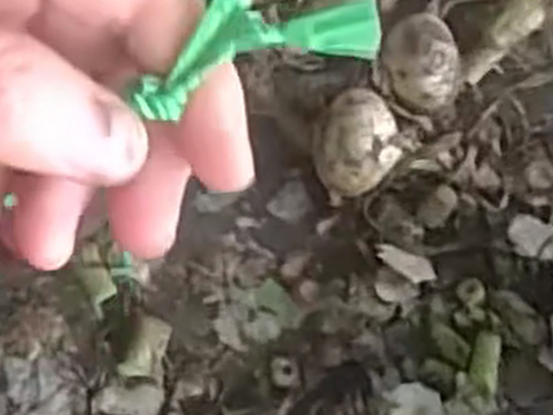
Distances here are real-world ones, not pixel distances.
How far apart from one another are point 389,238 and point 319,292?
0.05m

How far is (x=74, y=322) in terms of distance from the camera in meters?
0.56

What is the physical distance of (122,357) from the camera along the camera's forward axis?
0.54m

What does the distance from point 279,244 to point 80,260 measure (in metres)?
0.11

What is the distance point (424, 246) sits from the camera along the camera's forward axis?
56.1cm

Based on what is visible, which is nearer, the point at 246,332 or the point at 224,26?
the point at 224,26

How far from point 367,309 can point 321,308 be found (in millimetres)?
27

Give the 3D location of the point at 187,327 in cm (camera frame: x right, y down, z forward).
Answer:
(-4.9, 6.6, 56.2)

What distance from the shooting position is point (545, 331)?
52.6cm

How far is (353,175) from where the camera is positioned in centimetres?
53.6

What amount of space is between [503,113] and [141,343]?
244 millimetres

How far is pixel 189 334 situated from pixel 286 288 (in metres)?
0.06

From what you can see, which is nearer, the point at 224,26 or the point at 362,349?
the point at 224,26

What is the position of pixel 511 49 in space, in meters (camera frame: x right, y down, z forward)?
(0.137, -0.092, 0.588)

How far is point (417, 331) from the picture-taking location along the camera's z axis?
0.54 metres

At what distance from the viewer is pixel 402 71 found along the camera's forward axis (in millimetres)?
548

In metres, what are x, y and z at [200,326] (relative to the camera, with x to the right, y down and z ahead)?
(-0.042, 0.066, 0.562)

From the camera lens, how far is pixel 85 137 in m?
0.18

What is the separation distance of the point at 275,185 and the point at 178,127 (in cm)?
38.3

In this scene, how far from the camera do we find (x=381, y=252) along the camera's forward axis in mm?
552

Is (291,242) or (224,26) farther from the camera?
(291,242)
